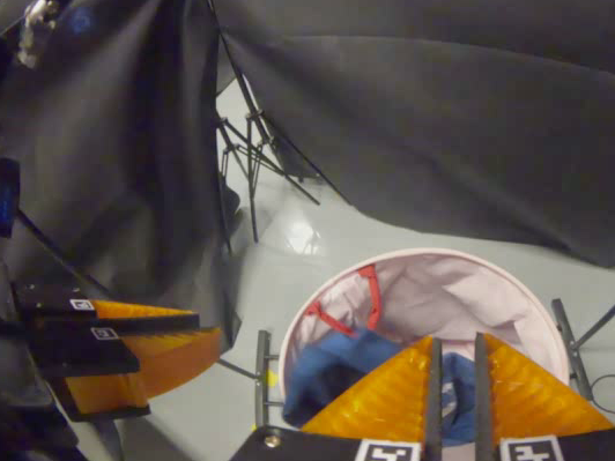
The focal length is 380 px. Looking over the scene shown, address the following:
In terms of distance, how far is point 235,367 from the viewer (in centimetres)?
111.4

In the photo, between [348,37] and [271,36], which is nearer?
[348,37]

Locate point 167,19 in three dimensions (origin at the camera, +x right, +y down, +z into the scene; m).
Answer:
(-0.371, -0.486, 0.654)

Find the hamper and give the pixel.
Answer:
[439,298]

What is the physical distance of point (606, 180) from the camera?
0.527m

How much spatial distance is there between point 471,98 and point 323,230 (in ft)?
2.370

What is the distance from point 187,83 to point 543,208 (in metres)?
0.898

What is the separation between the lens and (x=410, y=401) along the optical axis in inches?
3.89

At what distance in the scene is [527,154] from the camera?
1.940ft

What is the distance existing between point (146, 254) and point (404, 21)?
87.8 cm

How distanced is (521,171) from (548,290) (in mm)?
474

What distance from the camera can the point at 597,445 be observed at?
0.164 ft

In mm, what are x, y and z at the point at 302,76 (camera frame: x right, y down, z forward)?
(-33, -375, 757)

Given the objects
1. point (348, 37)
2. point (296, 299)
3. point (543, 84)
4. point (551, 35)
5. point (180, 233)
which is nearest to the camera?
point (551, 35)

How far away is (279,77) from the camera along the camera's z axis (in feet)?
2.651

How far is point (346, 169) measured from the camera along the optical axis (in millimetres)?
965

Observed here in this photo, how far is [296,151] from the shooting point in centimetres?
102.9

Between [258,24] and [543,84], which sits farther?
[258,24]
